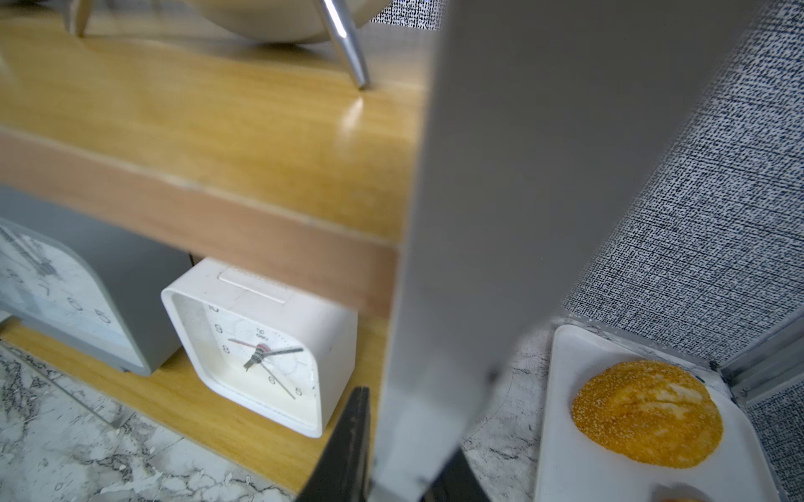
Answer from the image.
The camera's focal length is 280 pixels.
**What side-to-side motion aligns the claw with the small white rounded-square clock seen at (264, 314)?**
Left: 56 millimeters

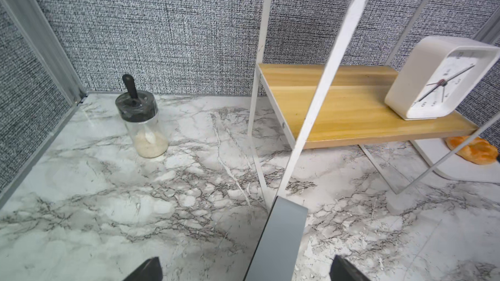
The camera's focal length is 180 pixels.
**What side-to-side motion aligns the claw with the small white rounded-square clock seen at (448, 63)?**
Right: 239 millimeters

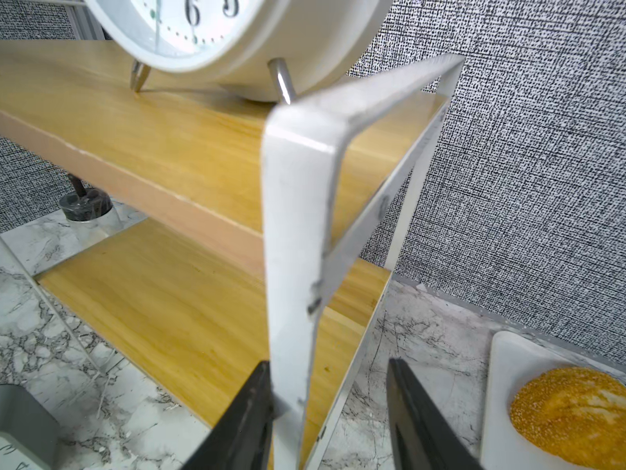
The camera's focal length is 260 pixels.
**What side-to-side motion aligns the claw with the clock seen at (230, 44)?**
Left: 31 millimeters

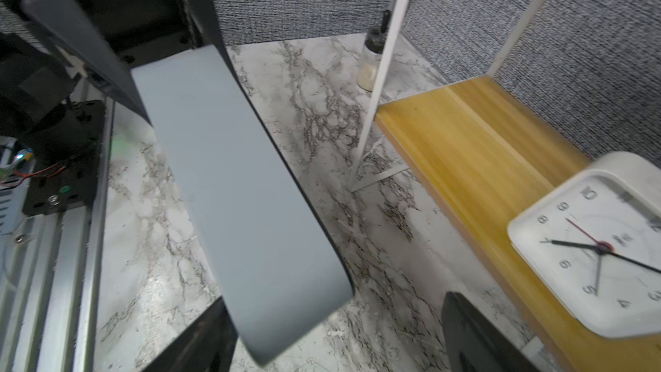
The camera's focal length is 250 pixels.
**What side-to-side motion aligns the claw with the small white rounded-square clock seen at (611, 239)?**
Right: 172 millimeters

